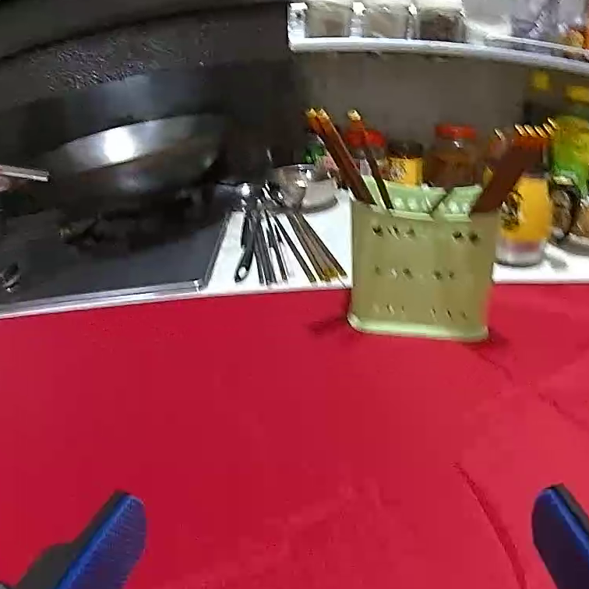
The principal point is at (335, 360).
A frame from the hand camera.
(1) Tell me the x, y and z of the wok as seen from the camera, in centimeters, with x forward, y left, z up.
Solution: 53.5, 23.0, 26.0
